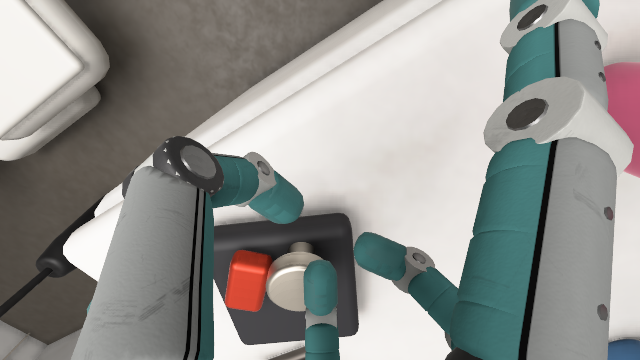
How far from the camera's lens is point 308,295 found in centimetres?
13.4

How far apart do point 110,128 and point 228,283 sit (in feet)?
4.098

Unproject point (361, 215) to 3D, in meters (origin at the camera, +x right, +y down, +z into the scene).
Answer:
(0.038, 0.032, 0.236)

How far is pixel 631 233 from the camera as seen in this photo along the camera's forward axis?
253 mm

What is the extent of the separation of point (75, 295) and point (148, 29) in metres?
1.655

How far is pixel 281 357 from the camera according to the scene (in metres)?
0.331

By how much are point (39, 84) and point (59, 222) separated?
3.179 ft

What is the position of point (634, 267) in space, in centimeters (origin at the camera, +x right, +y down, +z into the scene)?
(33.3, 9.3, 27.5)

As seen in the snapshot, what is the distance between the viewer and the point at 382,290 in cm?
28.4

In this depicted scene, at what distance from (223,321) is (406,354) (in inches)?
9.48

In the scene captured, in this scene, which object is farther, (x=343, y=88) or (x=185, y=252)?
(x=343, y=88)

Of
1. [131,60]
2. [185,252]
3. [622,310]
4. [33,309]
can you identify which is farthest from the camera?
[33,309]

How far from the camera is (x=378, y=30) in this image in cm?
22.1

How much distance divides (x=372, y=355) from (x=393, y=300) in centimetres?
11.1

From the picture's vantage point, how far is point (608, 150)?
4.6 cm

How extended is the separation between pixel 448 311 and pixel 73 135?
4.981 feet

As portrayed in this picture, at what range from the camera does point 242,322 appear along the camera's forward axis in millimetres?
258

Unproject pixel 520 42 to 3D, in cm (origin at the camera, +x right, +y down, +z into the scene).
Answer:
(4.9, -3.4, 6.4)

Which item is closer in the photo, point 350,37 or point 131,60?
point 350,37

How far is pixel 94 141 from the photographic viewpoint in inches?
44.39

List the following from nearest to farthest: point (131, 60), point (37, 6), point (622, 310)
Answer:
point (622, 310) < point (37, 6) < point (131, 60)

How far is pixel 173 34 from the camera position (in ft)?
3.096

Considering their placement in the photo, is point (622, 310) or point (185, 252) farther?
point (622, 310)
